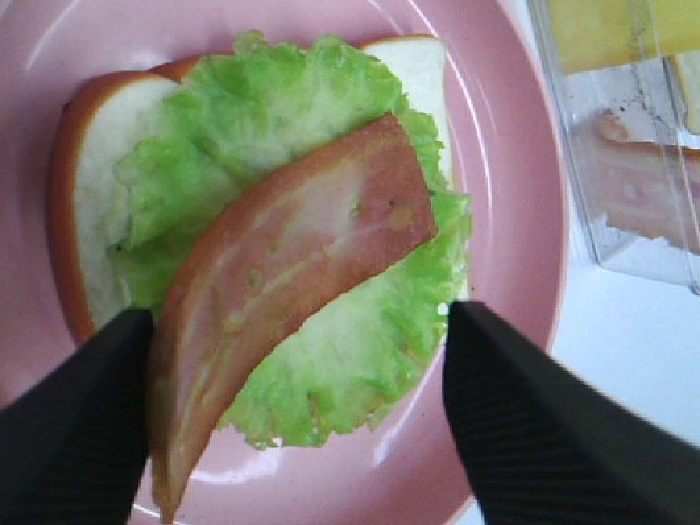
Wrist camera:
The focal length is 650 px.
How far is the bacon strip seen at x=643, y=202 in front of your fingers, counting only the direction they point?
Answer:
about 6.0 inches
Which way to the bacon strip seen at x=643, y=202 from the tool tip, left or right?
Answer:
right
